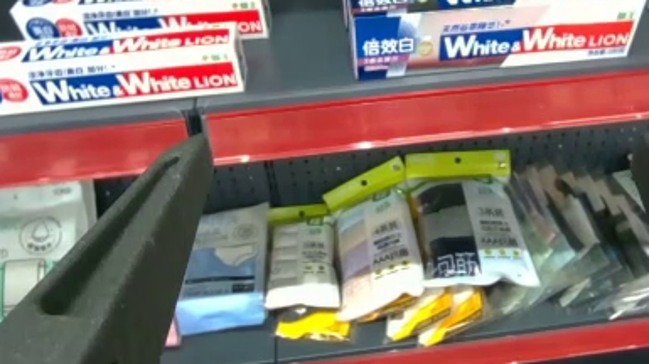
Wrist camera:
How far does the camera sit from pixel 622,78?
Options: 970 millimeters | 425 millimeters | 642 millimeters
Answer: 425 millimeters
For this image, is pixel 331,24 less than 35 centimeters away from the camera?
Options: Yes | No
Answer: No
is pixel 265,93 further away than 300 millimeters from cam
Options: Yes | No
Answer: Yes
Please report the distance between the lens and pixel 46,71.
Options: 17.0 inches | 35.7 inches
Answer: 17.0 inches
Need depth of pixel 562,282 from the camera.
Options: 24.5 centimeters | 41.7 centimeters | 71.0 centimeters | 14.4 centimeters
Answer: 71.0 centimeters
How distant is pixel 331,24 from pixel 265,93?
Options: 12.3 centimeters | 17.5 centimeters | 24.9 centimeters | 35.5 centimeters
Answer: 12.3 centimeters
